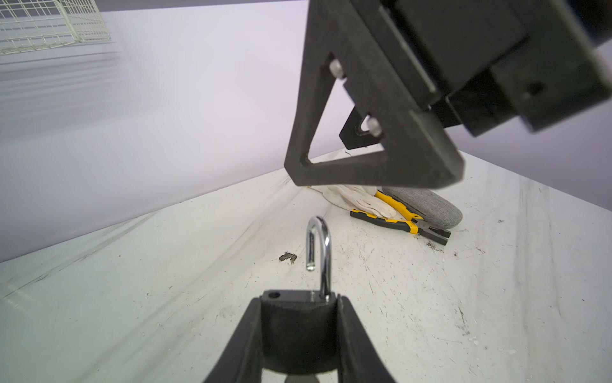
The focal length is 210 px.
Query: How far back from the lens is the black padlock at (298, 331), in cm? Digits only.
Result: 8.5
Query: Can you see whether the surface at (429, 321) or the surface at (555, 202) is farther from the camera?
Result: surface at (555, 202)
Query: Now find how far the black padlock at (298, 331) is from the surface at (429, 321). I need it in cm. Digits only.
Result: 28.7
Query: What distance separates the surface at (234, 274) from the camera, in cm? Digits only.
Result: 36.4
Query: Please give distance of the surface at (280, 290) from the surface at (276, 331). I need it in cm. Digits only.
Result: 1.5
